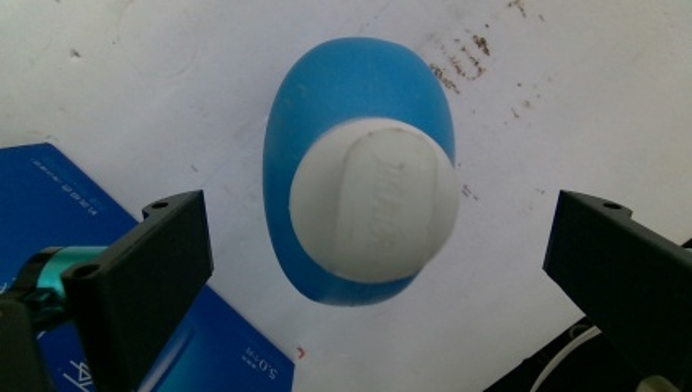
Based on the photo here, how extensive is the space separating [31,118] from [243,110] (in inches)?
5.55

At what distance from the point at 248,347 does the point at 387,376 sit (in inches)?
4.98

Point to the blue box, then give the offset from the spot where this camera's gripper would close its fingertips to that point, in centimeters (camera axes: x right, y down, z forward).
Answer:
(49, 196), offset (-18.4, -0.7, 9.4)

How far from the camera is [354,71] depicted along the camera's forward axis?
0.284 ft

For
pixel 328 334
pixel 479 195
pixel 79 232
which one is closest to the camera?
pixel 79 232

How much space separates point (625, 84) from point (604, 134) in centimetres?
3.7

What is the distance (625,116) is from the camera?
0.260 m

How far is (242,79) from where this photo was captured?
0.781 ft

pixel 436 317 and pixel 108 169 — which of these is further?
pixel 436 317

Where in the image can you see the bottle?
(346, 147)

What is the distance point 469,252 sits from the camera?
282mm

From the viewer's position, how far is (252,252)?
0.888 ft

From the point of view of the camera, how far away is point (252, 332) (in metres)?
0.277

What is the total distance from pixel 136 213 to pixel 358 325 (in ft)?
0.631

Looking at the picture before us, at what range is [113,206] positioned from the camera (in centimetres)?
24.7

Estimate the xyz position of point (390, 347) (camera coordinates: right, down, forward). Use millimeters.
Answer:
(38, 128, 301)

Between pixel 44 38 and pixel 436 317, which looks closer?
pixel 44 38

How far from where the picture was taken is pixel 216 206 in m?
0.260

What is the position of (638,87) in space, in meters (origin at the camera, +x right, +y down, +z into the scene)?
(0.213, -0.079, 0.256)
